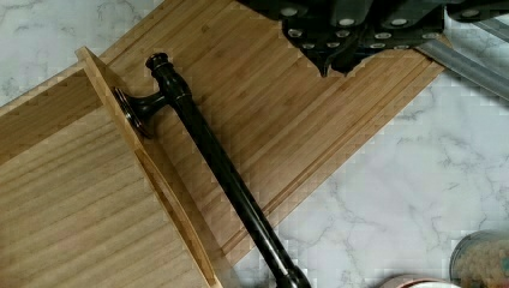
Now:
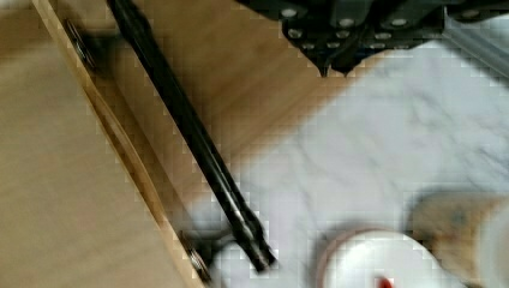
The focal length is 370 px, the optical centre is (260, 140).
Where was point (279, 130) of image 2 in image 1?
[313, 178]
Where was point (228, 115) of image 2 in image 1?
[264, 166]
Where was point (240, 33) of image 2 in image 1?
[271, 88]
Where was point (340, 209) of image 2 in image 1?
[380, 254]
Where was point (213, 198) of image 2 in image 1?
[252, 248]
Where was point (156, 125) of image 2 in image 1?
[196, 179]
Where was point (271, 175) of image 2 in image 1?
[309, 223]
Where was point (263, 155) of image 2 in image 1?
[299, 203]
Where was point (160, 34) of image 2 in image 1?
[197, 95]
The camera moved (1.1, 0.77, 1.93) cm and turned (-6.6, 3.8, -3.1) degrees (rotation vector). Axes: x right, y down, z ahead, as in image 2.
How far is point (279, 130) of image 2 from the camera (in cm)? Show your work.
Match in image 1: (313, 178)
Lens distortion: small
Corrected for the turn = (313, 178) rotated by (6.6, -3.8, 3.1) degrees = (287, 137)
Disparity in x = 287 − 279 = 8 px, too small to triangulate
Depth by eye ≈ 41.7 cm
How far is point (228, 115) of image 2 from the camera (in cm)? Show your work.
Match in image 1: (264, 166)
Lens distortion: small
Corrected for the turn = (264, 166) rotated by (6.6, -3.8, 3.1) degrees = (239, 123)
Disparity in x = 239 − 228 = 11 px
Pixels from centre = 239 − 260 = -21 px
Depth = (focal length × move right − pixels from centre × move ahead) / disparity = (370 × 1.1 − (-21) × 1.93) / 11 = (407 − (-40.53)) / 11 = 447.53 / 11 = 40.7 cm
